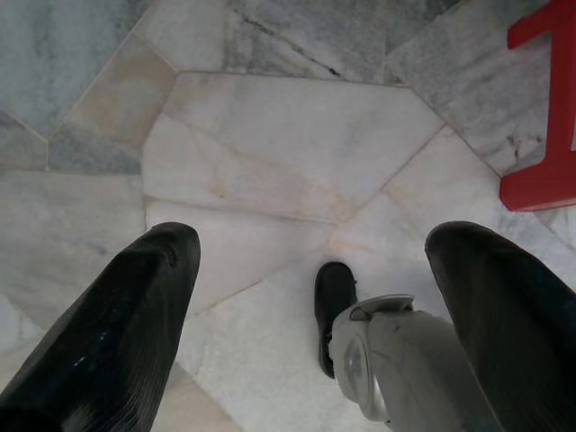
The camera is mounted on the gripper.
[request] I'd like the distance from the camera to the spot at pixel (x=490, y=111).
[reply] Approximately 64.2 centimetres
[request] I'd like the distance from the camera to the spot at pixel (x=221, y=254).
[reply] Approximately 64.1 centimetres
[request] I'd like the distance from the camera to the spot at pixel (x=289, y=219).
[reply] Approximately 64.2 centimetres
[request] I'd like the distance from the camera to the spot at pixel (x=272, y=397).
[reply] Approximately 63.3 centimetres
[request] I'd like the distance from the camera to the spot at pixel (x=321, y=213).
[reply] Approximately 64.1 centimetres
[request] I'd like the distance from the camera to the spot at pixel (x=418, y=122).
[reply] Approximately 64.3 centimetres
